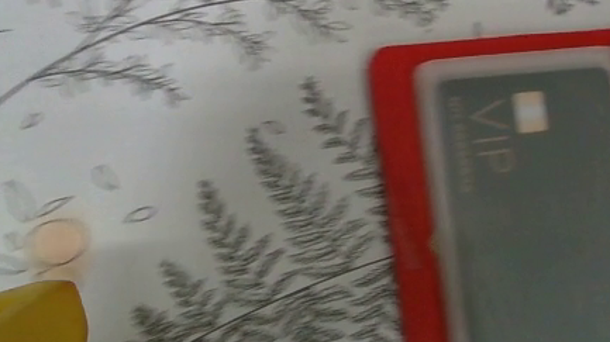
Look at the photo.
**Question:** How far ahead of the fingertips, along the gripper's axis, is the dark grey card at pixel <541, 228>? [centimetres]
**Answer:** The dark grey card at pixel <541, 228>: 5.6 cm.

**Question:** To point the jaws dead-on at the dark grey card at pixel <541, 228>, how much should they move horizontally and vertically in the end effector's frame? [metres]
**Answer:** It's 0.054 m to the right and 0.029 m down.

